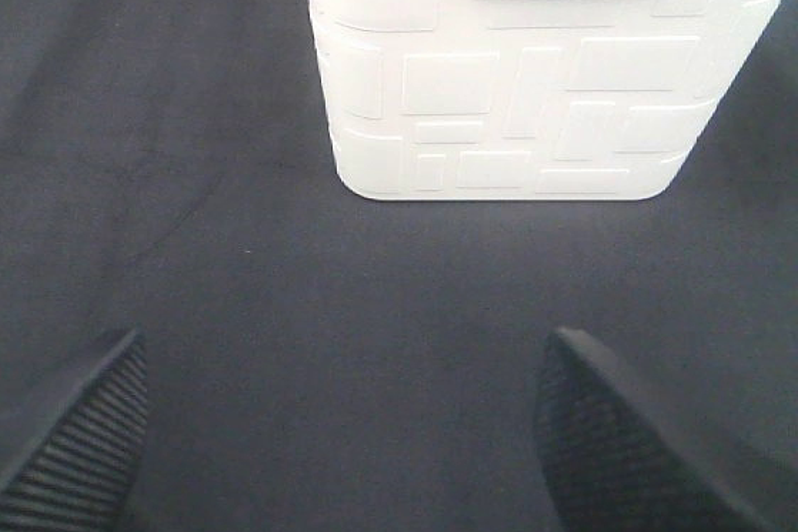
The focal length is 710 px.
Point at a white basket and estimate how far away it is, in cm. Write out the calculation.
Pixel: (513, 91)
Edge pixels: (314, 39), (758, 39)
Size in pixels = 758 − 314 = 444 px
True size ≈ 22.3 cm
Depth = focal length × true size / size in pixels = 710 × 22.3 / 444 = 35.7 cm
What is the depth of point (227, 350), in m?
0.415
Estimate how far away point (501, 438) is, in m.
0.373
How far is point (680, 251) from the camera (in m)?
0.449
